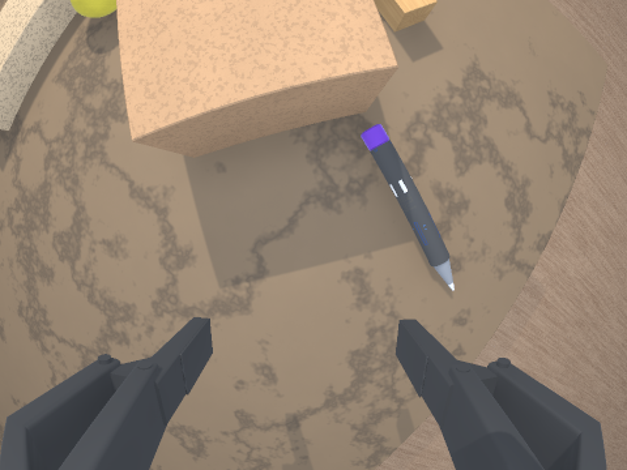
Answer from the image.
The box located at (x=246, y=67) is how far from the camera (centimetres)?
I'd say 13.0 cm.

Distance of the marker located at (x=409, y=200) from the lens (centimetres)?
21.6 cm or so.

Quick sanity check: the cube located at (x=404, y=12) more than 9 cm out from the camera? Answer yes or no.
yes

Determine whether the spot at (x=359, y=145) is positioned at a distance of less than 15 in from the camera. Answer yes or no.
yes

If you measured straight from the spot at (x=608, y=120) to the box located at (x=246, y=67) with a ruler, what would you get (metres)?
It comes to 1.576 m.

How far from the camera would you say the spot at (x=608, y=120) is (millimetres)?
Its depth is about 888 mm.

